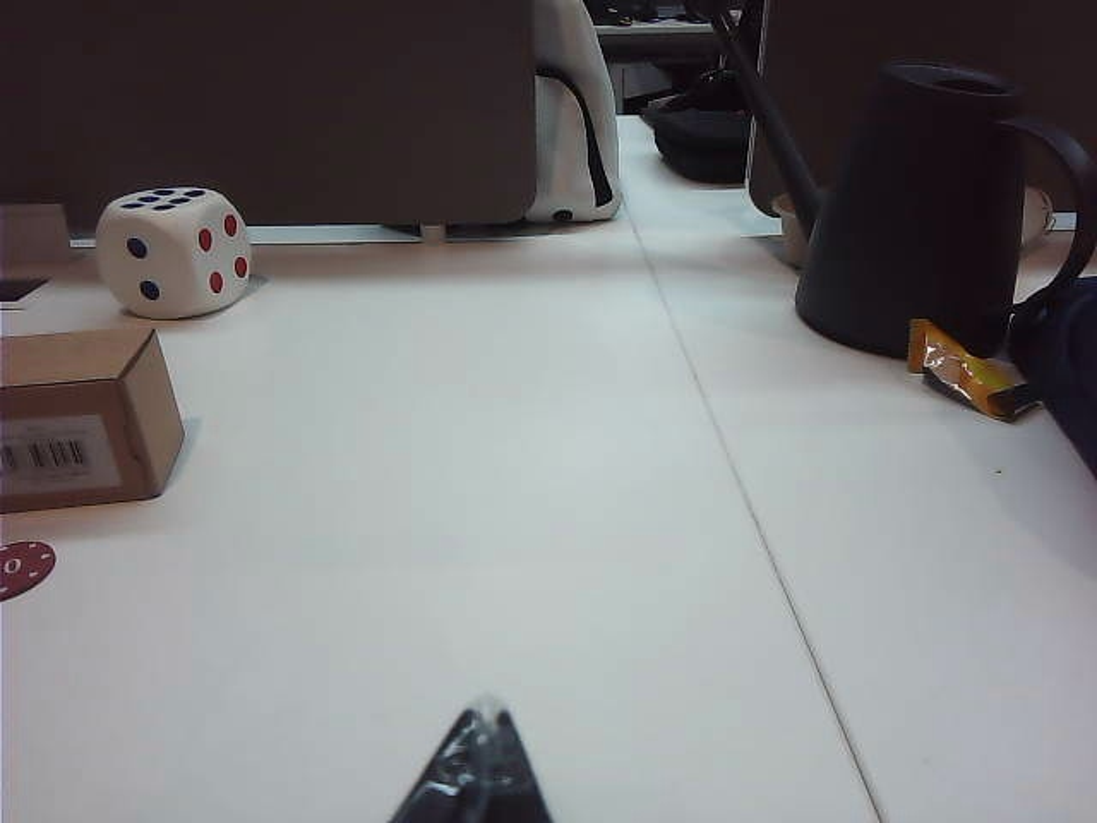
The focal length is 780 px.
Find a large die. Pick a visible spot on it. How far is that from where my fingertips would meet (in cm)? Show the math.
Where the fingertips would meet: pixel (485, 712), depth ≈ 9.6 cm
Large die: pixel (172, 251), depth ≈ 56.4 cm
Forward = object depth − fingertip depth = 56.4 − 9.6 = 46.8 cm
Right of the fingertips ≈ -26.9 cm
Down from the fingertips ≈ -15.1 cm
Distance = √(forward² + right² + down²) = √(46.8² + (-26.9)² + (-15.1)²) = 56.1 cm
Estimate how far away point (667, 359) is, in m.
0.532
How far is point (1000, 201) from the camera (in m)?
0.484
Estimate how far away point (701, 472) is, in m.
0.411
